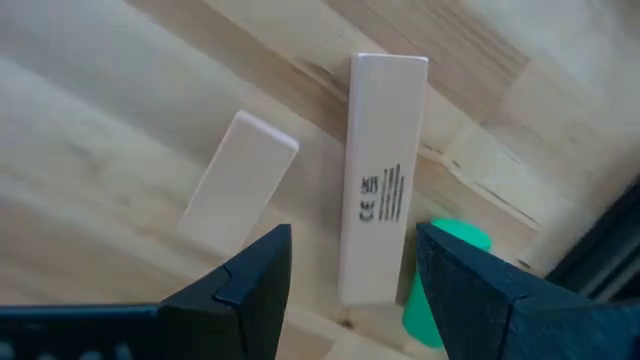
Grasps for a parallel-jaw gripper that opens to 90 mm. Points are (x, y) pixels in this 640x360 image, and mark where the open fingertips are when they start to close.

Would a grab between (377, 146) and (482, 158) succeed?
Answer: No

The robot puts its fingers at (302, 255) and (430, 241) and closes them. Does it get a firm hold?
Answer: Yes

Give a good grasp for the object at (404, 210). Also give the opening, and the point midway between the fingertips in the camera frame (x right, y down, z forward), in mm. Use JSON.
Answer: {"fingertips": [[320, 197], [420, 196]], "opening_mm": 54, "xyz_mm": [24, 8, 169]}

